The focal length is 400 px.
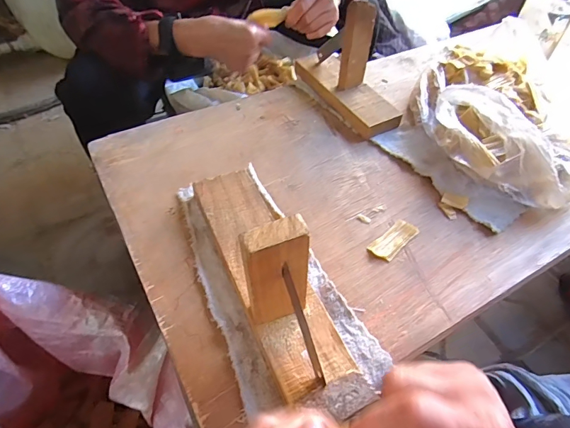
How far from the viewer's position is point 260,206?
1.291 feet

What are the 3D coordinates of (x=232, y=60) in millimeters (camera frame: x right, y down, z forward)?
(-77, -226, 588)

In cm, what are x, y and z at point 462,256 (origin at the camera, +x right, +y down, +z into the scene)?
(17.8, 4.3, 39.2)

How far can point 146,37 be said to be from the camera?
1.906ft

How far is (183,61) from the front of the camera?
617 mm

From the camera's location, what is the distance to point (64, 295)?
43.6cm

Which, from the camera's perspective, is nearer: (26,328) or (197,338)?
(197,338)

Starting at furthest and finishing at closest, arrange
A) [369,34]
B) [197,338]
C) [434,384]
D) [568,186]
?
[369,34] → [568,186] → [197,338] → [434,384]

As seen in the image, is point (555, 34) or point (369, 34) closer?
point (369, 34)

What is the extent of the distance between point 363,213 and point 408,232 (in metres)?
0.050

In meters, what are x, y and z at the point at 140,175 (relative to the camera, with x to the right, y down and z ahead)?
(-0.161, -0.043, 0.448)

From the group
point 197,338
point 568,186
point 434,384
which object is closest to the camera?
point 434,384

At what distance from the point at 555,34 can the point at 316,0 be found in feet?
1.249

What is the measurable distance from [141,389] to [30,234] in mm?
697

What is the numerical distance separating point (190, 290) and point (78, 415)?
1.168 feet

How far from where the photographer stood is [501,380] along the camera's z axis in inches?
23.36

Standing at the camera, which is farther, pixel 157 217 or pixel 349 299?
pixel 157 217

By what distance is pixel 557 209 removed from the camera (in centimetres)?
42.5

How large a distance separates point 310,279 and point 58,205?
86.4cm

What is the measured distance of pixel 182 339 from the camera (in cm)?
32.5

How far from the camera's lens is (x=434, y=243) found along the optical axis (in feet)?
1.315

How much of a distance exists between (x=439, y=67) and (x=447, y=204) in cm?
21.1

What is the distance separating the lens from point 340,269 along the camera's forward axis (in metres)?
0.375
